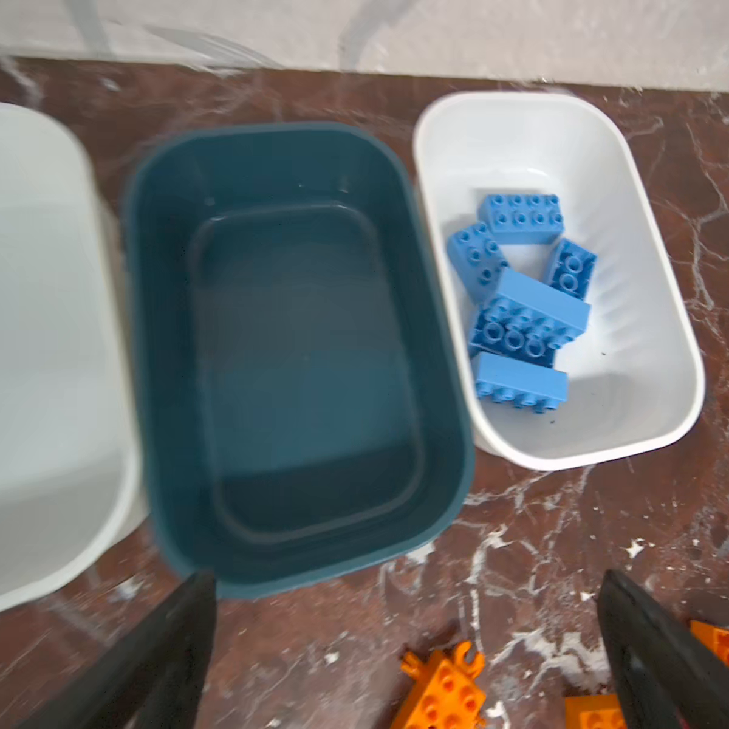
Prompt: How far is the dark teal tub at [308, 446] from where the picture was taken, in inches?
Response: 10.5 inches

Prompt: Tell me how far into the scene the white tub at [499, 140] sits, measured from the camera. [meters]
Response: 0.323 meters

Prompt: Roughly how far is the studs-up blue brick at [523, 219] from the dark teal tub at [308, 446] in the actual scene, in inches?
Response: 8.9 inches

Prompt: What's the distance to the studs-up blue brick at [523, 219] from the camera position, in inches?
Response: 12.6 inches

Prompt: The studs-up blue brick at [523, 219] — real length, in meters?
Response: 0.067 meters

